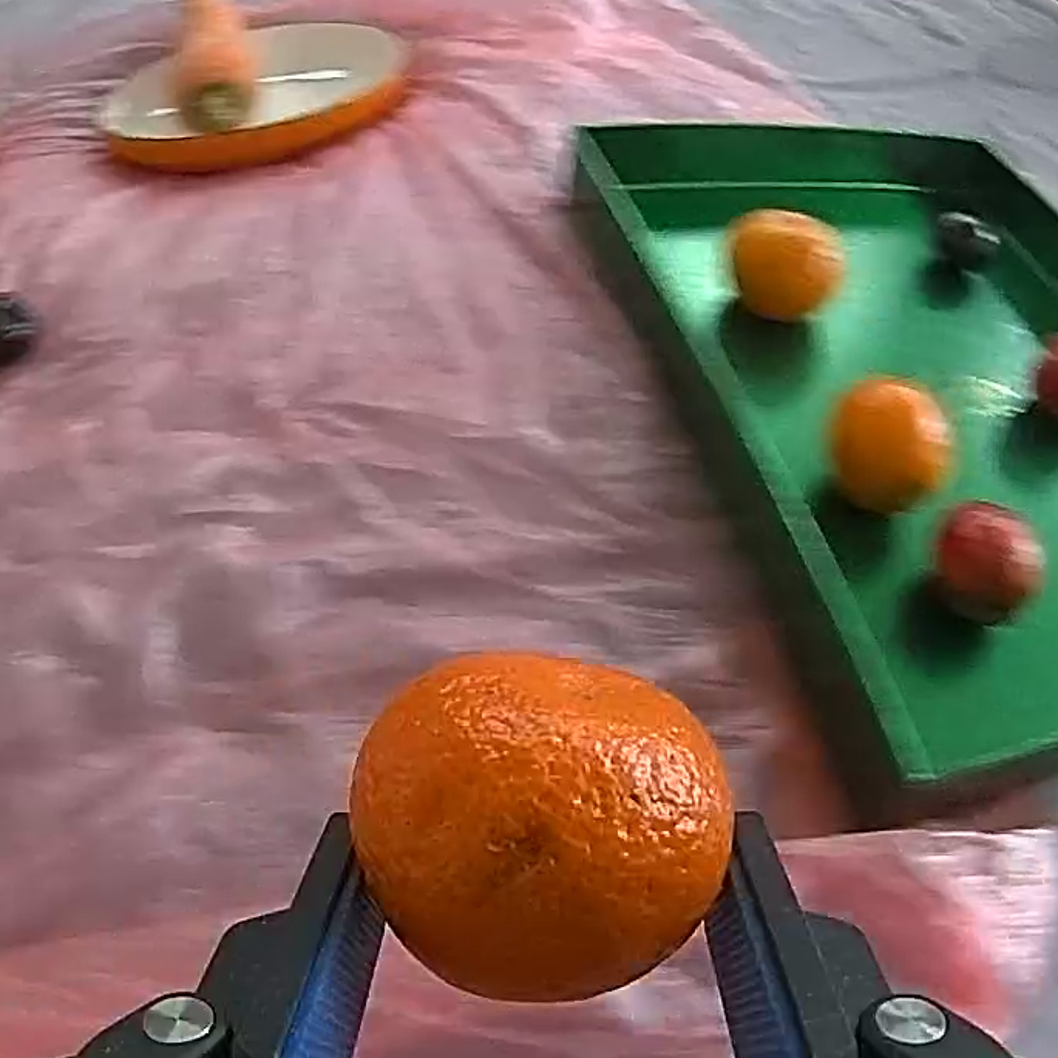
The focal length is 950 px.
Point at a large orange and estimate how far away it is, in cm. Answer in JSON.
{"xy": [535, 810], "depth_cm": 9.0}
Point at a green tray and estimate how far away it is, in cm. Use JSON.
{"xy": [930, 706], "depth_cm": 24.3}
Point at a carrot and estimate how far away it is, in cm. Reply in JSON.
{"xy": [218, 64], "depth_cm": 39.3}
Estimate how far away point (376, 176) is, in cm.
37.9
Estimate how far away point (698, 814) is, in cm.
9.8
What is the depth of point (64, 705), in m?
0.229
